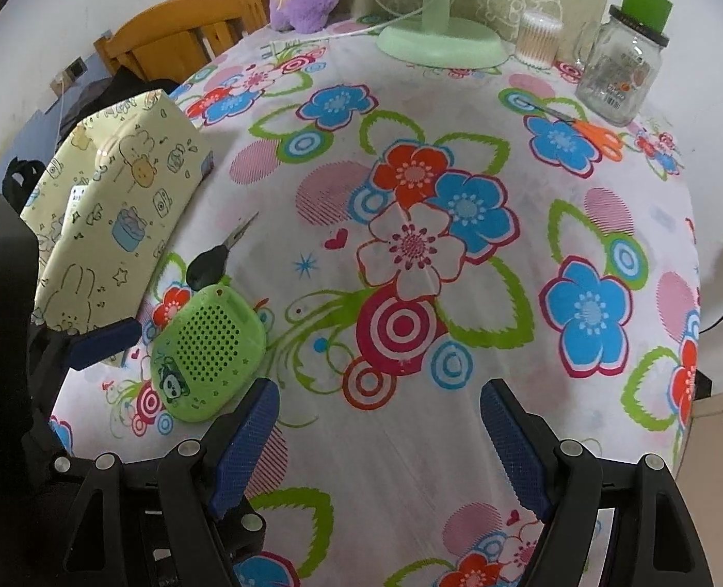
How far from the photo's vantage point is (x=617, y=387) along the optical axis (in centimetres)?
15.0

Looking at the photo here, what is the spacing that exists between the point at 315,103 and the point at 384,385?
275 millimetres

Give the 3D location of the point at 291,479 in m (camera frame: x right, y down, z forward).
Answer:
(-0.042, 0.106, 0.157)

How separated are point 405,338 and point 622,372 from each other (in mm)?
151

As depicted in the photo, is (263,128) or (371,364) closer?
(371,364)

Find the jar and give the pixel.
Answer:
(622, 71)

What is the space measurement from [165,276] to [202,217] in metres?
0.057

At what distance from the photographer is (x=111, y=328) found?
0.458 feet

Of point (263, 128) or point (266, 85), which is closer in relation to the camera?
point (263, 128)

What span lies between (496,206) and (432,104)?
0.134 meters

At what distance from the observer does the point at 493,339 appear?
0.572ft

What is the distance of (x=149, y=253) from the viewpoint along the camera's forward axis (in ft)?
0.688

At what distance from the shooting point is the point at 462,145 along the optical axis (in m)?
0.237

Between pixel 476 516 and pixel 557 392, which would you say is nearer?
pixel 476 516

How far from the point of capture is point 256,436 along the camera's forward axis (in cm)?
9.3

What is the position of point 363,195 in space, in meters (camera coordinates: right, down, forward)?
(0.001, -0.072, 0.225)

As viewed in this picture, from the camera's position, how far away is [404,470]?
15.3 cm

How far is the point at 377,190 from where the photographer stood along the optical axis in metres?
0.225
